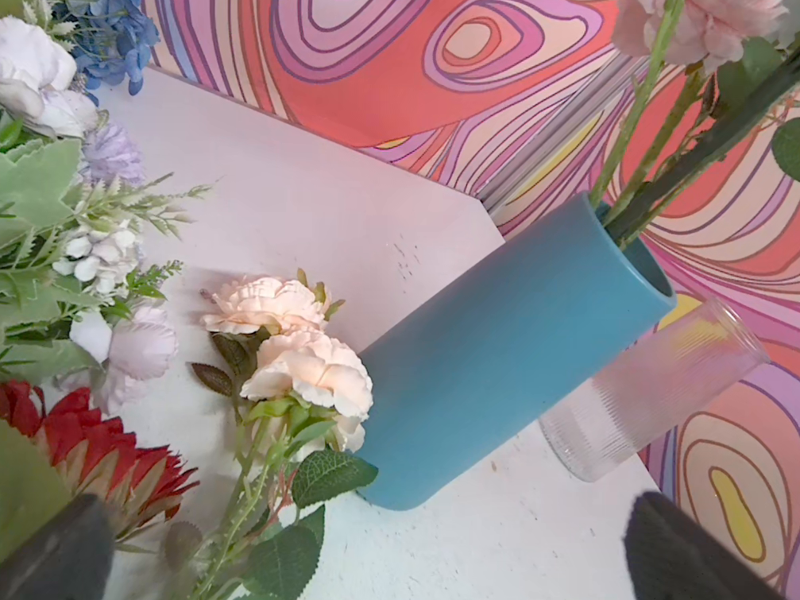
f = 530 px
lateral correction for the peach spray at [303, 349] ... left
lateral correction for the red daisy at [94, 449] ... left
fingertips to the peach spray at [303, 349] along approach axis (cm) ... 17.3
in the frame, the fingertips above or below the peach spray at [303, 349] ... below
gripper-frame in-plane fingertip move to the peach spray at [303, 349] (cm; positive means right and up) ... [-3.3, -10.2]
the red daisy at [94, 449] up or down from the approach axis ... down
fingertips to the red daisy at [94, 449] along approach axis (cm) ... 7.8
